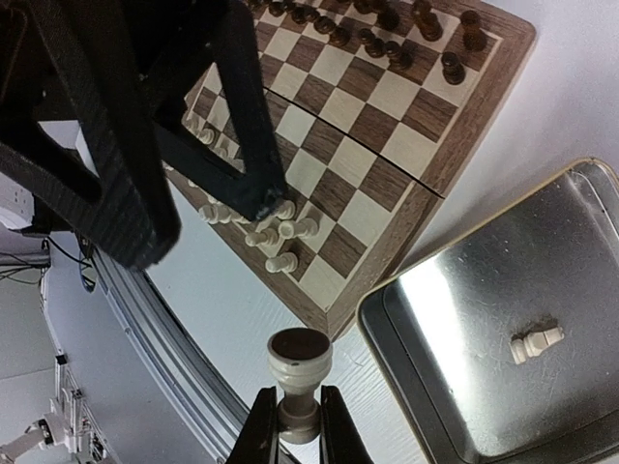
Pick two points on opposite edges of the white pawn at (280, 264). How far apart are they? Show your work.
Actual size: about 2.6 cm
Opposite edges: (267, 269), (297, 259)
Size in pixels = sqrt((297 - 267)^2 + (269 - 259)^2) = 32 px
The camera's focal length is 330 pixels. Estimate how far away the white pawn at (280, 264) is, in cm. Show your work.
Distance from the camera = focal length * actual size / size in pixels = 330 * 2.6 / 32 = 26.8 cm
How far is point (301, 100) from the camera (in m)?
0.261
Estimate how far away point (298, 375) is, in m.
0.072
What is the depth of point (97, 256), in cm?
52.0
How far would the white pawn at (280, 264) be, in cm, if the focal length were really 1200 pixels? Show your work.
Distance from the camera = focal length * actual size / size in pixels = 1200 * 2.6 / 32 = 97.5 cm
